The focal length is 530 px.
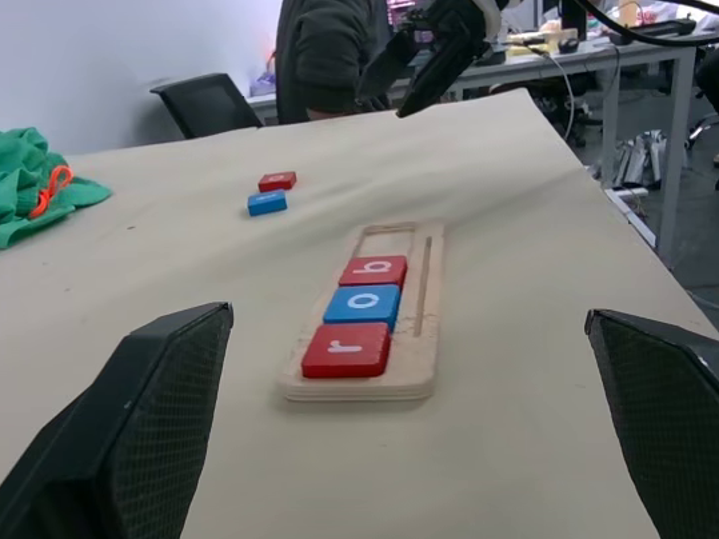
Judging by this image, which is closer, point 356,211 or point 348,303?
point 348,303

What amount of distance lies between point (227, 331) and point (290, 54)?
96.8cm

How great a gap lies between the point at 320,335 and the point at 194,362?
5.11 inches

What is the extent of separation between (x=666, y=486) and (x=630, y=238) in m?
0.227

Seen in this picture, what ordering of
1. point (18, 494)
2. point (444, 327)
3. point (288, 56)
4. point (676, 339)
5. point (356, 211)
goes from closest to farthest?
point (18, 494), point (676, 339), point (444, 327), point (356, 211), point (288, 56)

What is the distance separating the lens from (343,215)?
387 mm

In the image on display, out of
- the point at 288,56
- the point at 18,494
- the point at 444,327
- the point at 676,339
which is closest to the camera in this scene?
the point at 18,494

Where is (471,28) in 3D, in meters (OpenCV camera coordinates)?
(0.074, -0.159, 0.350)

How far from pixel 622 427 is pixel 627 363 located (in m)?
0.012

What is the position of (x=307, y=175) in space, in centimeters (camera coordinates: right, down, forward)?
(-5.0, -9.0, 51.4)

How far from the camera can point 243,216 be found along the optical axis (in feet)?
1.401

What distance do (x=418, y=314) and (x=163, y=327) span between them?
15.3 centimetres

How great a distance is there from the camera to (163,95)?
1.067 metres

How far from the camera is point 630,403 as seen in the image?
0.278 feet

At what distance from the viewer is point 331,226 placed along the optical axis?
370mm

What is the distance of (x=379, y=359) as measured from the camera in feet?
0.621

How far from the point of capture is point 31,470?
56 millimetres

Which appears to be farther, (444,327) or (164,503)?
(444,327)

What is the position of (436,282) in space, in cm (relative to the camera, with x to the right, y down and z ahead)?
(3.6, 0.6, 24.7)

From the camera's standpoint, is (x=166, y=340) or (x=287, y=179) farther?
(x=287, y=179)

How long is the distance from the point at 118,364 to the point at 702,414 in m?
0.076

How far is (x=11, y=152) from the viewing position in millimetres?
536

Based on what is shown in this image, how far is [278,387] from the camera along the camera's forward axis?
203 mm
